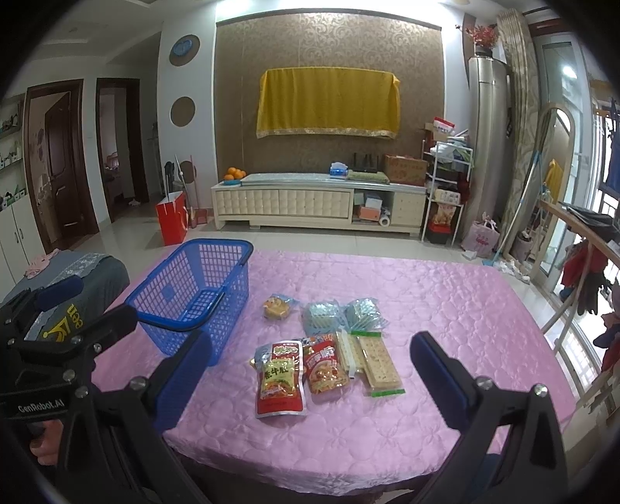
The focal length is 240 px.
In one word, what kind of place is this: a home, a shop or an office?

Home

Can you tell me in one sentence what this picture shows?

A blue plastic basket and several packaged snacks sit on a pink quilted cloth in a living room, with black gripper arms in the foreground.

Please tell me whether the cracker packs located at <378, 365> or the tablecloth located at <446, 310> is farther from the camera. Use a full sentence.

Of the cracker packs located at <378, 365> and the tablecloth located at <446, 310>, the one sitting further away is the tablecloth.

